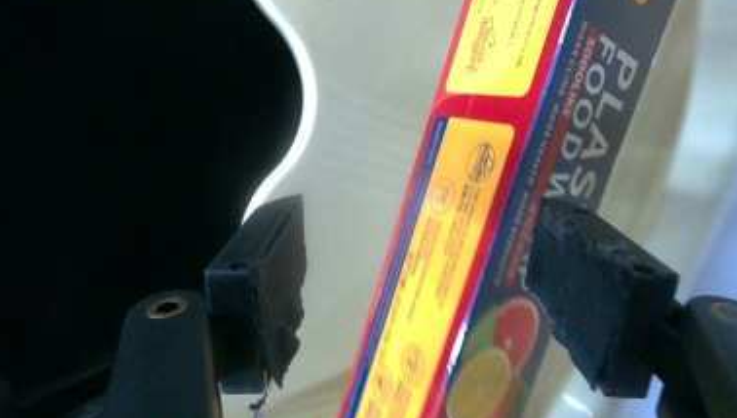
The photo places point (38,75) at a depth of 0.194 m.
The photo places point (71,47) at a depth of 0.195 m.
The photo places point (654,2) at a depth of 0.143 m.
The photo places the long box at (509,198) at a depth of 0.127 m.
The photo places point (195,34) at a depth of 0.200 m.
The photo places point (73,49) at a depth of 0.195 m.
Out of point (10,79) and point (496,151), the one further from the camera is point (10,79).
